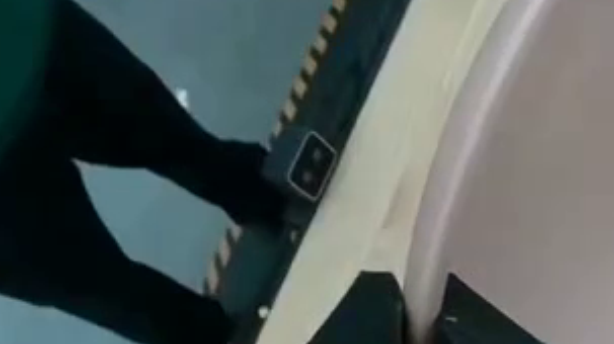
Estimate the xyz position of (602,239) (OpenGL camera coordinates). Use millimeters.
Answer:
(61, -14, -132)

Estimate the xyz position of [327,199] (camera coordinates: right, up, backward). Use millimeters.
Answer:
(17, -21, -513)

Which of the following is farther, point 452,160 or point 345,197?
point 345,197

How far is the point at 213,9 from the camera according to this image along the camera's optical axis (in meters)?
1.923

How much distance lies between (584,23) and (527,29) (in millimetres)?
23

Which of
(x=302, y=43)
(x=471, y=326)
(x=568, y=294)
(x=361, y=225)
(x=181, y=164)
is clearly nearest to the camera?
(x=471, y=326)

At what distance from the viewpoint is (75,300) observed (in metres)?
0.980

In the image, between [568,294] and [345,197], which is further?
[345,197]

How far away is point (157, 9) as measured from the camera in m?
2.035

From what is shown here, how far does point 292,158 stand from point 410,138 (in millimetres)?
94

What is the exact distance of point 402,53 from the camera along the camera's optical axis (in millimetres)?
537

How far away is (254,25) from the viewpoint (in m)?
1.827

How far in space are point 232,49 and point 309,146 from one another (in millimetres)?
1388

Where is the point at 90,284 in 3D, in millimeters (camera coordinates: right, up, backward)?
(-313, -163, -976)

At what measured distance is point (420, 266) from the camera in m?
0.091

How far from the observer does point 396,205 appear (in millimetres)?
485

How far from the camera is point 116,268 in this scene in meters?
1.015

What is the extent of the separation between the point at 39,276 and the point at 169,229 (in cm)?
73.0

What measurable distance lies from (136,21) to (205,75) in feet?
1.262

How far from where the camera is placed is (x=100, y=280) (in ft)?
3.237

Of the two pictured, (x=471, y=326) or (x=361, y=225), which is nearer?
(x=471, y=326)

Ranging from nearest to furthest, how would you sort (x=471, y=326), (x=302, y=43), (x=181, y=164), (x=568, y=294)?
(x=471, y=326), (x=568, y=294), (x=181, y=164), (x=302, y=43)

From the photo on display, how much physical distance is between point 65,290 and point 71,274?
0.095 feet
